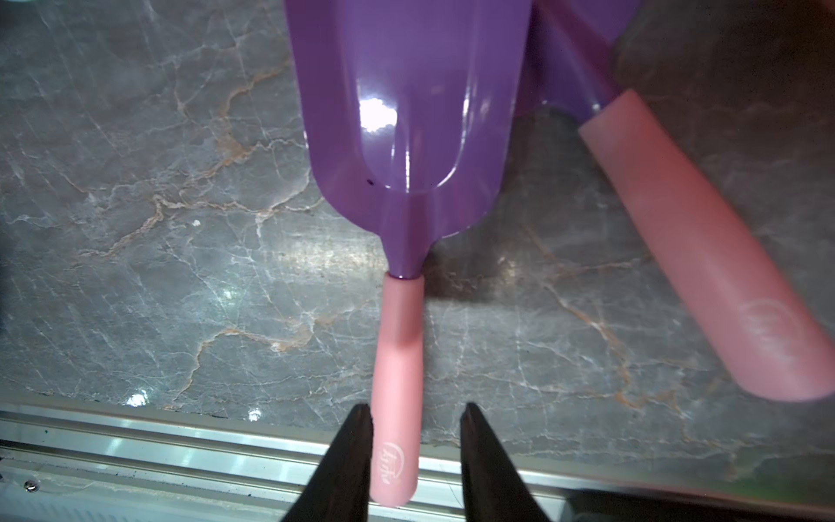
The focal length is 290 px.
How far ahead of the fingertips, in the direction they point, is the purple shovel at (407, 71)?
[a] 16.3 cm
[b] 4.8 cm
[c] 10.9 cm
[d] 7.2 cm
b
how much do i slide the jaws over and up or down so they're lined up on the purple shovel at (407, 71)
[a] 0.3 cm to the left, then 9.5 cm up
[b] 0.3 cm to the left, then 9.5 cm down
a
